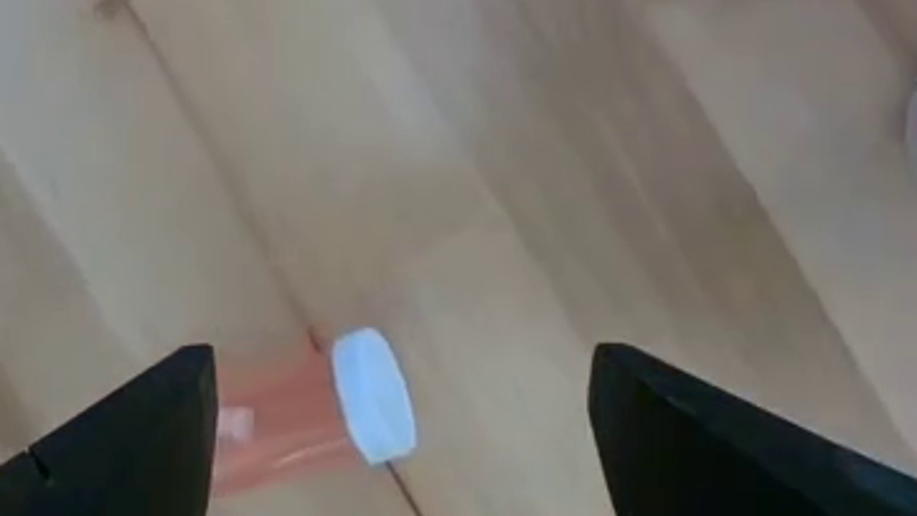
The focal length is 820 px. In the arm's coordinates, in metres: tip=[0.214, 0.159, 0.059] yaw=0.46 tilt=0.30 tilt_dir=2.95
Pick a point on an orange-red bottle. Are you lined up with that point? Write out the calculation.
Orange-red bottle: pixel (293, 415)
Spot straight below the gripper: (475, 278)
Gap right in the image ≈ -0.037 m
Gap up in the image ≈ -0.031 m
Image right, in the arm's axes = (cos(yaw), sin(yaw)) = (cos(0.46), sin(0.46)) = (0.896, 0.444)
Image up, in the arm's axes = (-sin(yaw), cos(yaw)) = (-0.444, 0.896)
Move = gap right × image right + gap up × image up = -0.037 × (0.896, 0.444) + (-0.031) × (-0.444, 0.896) = (-0.019, -0.044) m
Target = tip + move = (0.214, 0.159) + (-0.019, -0.044) = (0.195, 0.115) m
Length of the move = √((-0.019)² + (-0.044)²) = 0.048 m
Lined up (within 0.02 m)? 0.048 ≥ 0.02, so no
